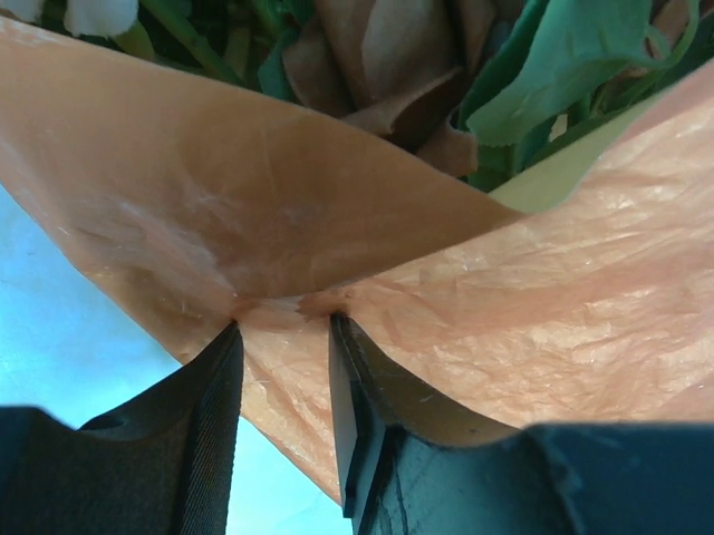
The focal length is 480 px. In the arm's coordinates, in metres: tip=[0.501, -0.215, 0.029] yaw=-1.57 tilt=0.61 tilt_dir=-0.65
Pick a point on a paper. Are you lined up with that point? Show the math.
Paper: at (231, 208)
Where the gripper would land, going straight down: (290, 330)
Gap right in the image ≈ -0.027 m
Gap up in the image ≈ 0.051 m
Image right, in the arm's axes = (cos(yaw), sin(yaw)) = (cos(-1.57), sin(-1.57)) = (0.001, -1.000)
Image up, in the arm's axes = (-sin(yaw), cos(yaw)) = (1.000, 0.001)
Move = gap right × image right + gap up × image up = -0.027 × (0.001, -1.000) + 0.051 × (1.000, 0.001) = (0.051, 0.027) m
New position = tip + move = (0.501, -0.215) + (0.051, 0.027) = (0.552, -0.188) m
Length of the move = √(0.051² + 0.027²) = 0.058 m
Lined up (within 0.02 m)? 0.058 ≥ 0.02, so no
